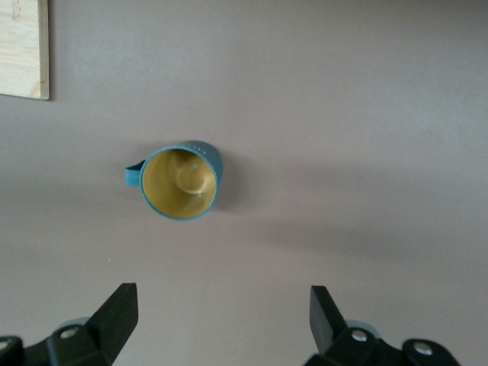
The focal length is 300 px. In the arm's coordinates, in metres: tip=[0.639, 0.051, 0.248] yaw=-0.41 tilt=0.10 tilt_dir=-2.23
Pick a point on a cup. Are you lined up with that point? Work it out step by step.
Cup: at (177, 179)
Where the gripper would land: (240, 189)
Gap right in the image ≈ -0.087 m
Gap up in the image ≈ 0.015 m
Image right, in the arm's axes = (cos(yaw), sin(yaw)) = (cos(-0.41), sin(-0.41)) = (0.917, -0.399)
Image up, in the arm's axes = (-sin(yaw), cos(yaw)) = (0.399, 0.917)
Move = gap right * image right + gap up * image up = -0.087 * (0.917, -0.399) + 0.015 * (0.399, 0.917) = (-0.074, 0.048) m
Target = tip + move = (0.639, 0.051) + (-0.074, 0.048) = (0.565, 0.099) m
Distance to move = sqrt((-0.074)^2 + 0.048^2) = 0.088 m
Lined up (within 0.02 m)? 0.088 >= 0.02, so no
